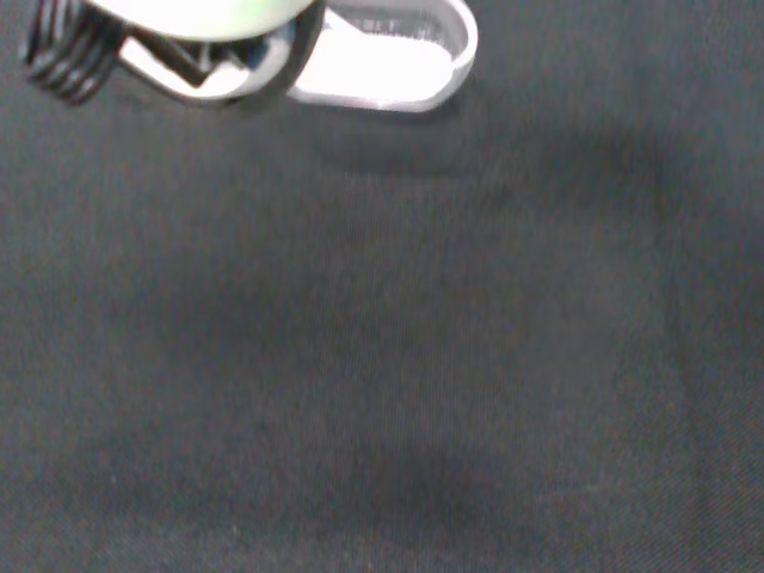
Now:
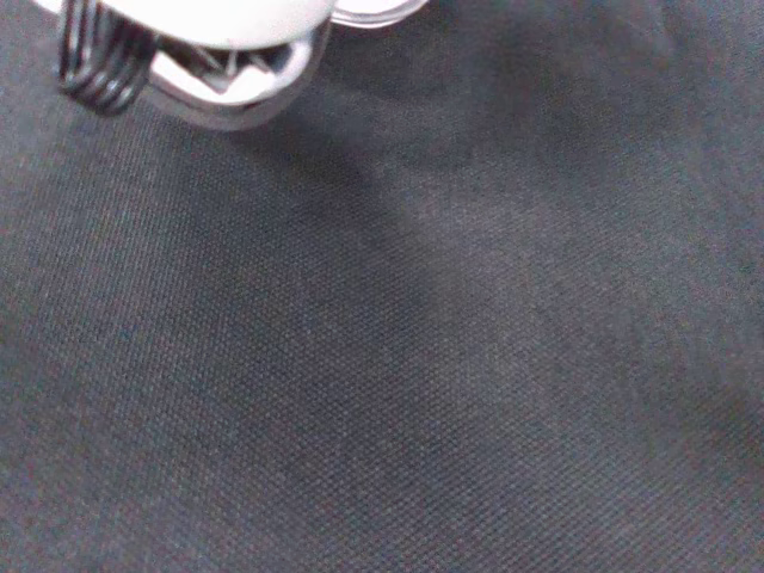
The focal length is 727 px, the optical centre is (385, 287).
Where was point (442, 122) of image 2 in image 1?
[462, 164]
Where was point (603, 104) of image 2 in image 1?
[577, 144]
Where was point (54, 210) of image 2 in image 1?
[222, 239]
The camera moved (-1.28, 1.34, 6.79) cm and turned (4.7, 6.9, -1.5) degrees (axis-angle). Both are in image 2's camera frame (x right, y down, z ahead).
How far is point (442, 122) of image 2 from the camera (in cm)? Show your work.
Same point in image 1: (462, 164)
Lens distortion: small
Without the rotation = (462, 164) rotated by (-4.7, -6.9, 1.5) degrees = (376, 226)
Shift in y = 226 - 122 = 104 px
Pixels from centre = 226 - 287 = -61 px
Depth = (focal length · move down - pixels from centre · move ahead) / shift = (727 · 1.34 - (-61) · 6.79) / 104 = (974.18 - (-414.19)) / 104 = 1388.37 / 104 = 13.3 cm
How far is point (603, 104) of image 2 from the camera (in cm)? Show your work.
Same point in image 1: (577, 144)
Lens distortion: small
Without the rotation = (577, 144) rotated by (-4.7, -6.9, 1.5) degrees = (487, 212)
Shift in x = 487 - 603 = -116 px
Pixels from centre = 487 - 385 = 102 px
Depth = (focal length · move right - pixels from centre · move ahead) / shift = (727 · (-1.28) - 102 · 6.79) / (-116) = (-930.56 - 692.58) / (-116) = -1623.14 / (-116) = 14.0 cm
